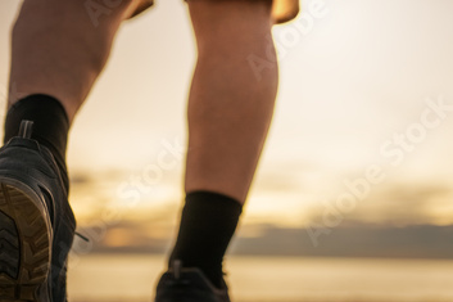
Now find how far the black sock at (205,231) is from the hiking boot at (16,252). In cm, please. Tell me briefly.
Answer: Estimated: 31.1 cm.
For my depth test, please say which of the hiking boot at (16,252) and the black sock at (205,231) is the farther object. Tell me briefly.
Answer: Looks like the black sock.
